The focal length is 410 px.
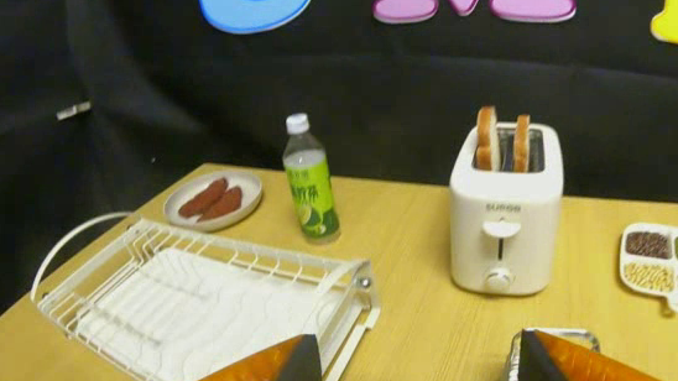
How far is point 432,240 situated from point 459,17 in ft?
1.422

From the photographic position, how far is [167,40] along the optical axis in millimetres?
863

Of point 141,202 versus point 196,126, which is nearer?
point 196,126

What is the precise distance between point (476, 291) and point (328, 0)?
2.036 ft

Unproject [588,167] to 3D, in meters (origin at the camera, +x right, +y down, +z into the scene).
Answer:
(0.472, -0.049, 0.669)

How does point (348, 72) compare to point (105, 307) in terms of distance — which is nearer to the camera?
point (105, 307)

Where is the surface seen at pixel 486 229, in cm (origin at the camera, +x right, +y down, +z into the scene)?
(14.8, 4.6, 38.9)

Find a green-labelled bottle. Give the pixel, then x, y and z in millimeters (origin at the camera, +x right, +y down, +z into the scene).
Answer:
[308,178], at (-43, -18, 564)

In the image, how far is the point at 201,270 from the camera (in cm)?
58.4

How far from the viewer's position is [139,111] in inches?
39.71

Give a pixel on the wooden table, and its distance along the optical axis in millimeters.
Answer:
(424, 364), 384 millimeters

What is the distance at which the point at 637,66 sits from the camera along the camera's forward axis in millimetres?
538

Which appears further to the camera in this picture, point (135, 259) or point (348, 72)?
point (348, 72)

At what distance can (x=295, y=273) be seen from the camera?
54.0 cm

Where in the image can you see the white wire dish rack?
[201,293]

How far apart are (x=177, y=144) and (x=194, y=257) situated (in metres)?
0.550

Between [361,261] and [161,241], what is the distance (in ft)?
1.331

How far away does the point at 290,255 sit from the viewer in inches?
19.08

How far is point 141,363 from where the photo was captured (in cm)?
41.8

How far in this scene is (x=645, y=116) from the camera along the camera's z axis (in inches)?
22.69

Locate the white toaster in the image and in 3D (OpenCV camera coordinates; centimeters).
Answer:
(505, 226), at (16.7, 4.4, 38.5)
